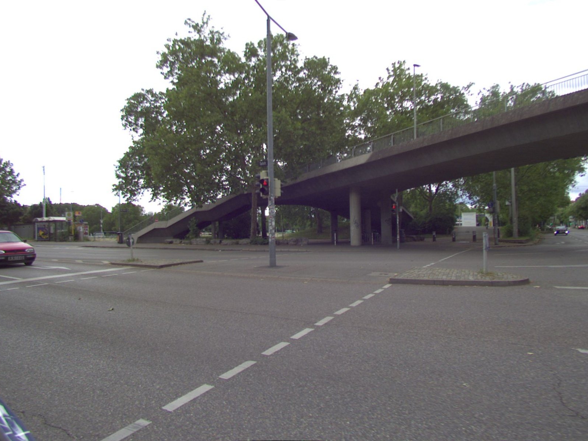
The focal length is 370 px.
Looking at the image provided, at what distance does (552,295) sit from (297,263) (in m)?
8.88

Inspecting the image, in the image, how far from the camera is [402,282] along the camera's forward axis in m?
8.76

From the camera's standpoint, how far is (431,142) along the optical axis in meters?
19.7

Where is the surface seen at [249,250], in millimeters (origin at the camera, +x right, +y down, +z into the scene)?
(-2982, 1949, 24709)

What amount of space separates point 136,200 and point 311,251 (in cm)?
2517

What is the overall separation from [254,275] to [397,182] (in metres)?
18.0

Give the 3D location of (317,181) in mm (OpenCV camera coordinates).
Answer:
(1754, -2823, 27480)

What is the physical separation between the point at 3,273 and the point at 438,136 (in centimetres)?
2001

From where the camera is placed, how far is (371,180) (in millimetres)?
24760

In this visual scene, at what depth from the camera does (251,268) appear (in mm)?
12413

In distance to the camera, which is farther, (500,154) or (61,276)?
(500,154)

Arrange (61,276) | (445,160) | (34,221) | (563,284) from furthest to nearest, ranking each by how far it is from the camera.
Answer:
(34,221)
(445,160)
(61,276)
(563,284)

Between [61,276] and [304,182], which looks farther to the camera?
[304,182]

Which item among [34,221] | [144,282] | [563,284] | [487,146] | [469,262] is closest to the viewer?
[563,284]

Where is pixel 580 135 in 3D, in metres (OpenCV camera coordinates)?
(12.56, -3.62, 16.44)

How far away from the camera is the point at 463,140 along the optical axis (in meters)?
18.8

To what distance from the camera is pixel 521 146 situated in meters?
17.8

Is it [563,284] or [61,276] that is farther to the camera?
[61,276]

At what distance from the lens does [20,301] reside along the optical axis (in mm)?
7610

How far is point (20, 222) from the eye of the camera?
162 feet

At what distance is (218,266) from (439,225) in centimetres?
4286

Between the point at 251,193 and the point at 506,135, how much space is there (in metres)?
19.8

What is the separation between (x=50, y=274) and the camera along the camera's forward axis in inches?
467
